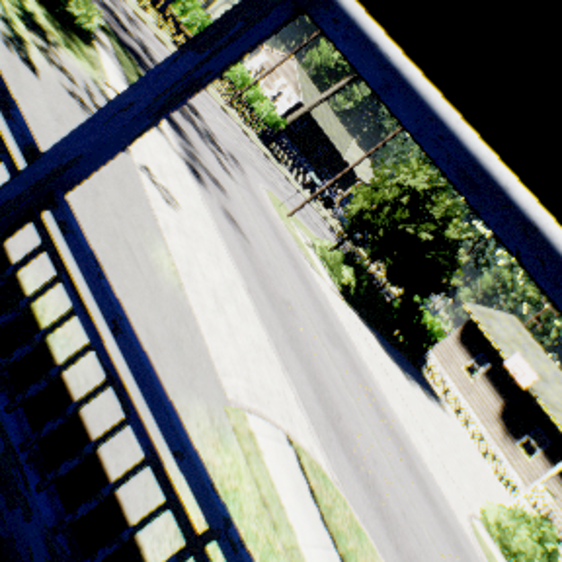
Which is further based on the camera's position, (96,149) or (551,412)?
(551,412)

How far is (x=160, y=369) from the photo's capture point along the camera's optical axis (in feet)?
30.1

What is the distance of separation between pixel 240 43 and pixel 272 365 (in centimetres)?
1002

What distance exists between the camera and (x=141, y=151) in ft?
49.7

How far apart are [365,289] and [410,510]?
57.5 feet

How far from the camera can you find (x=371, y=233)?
30313 mm

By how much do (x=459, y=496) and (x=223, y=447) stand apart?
621 inches

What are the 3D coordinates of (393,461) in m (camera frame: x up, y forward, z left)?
(-4.54, 17.70, -3.04)

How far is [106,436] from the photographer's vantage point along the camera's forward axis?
13.3 feet

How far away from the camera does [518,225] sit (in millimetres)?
3450

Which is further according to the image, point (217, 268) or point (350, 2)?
point (217, 268)

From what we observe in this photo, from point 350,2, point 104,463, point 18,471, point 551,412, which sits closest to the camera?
point 350,2

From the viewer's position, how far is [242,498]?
9030 mm

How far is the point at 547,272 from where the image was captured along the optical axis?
11.1 ft

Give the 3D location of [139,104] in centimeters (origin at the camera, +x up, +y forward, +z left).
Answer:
(122, 417, 96)

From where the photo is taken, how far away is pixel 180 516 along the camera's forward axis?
3.85 m

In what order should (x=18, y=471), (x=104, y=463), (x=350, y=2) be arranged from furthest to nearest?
(x=104, y=463) → (x=18, y=471) → (x=350, y=2)

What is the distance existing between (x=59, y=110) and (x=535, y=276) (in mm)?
10794

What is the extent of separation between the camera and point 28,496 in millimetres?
4152

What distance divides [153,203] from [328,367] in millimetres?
7290

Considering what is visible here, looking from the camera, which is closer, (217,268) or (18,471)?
(18,471)

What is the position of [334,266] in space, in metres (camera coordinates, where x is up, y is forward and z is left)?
(0.88, 29.62, -2.59)

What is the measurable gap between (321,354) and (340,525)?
24.1 ft
